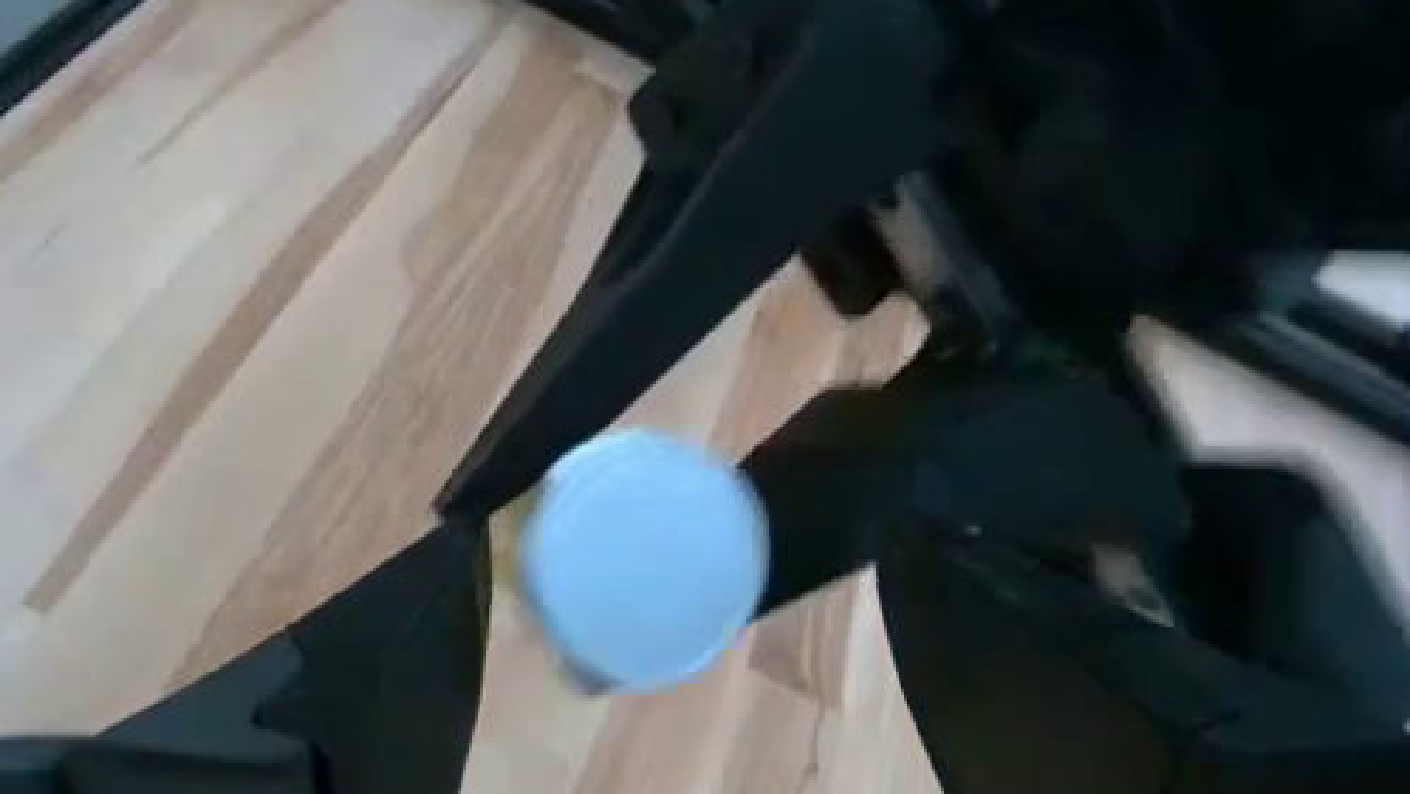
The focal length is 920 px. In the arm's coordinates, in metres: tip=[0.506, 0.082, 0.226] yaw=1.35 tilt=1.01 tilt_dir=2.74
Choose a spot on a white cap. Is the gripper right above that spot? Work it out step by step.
White cap: pixel (648, 532)
Going straight down, the gripper lands at: (686, 550)
Gap right in the picture ≈ -0.008 m
Gap up in the picture ≈ -0.004 m
Picture right, in the arm's axes = (cos(yaw), sin(yaw)) = (cos(1.35), sin(1.35)) = (0.219, 0.976)
Picture up, in the arm's axes = (-sin(yaw), cos(yaw)) = (-0.976, 0.219)
Move = gap right * picture right + gap up * picture up = -0.008 * (0.219, 0.976) + (-0.004) * (-0.976, 0.219) = (0.002, -0.009) m
New position = tip + move = (0.506, 0.082) + (0.002, -0.009) = (0.508, 0.073) m
Length of the move = sqrt(0.002^2 + (-0.009)^2) = 0.009 m
Lined up (within 0.02 m)? 0.009 < 0.02, so yes
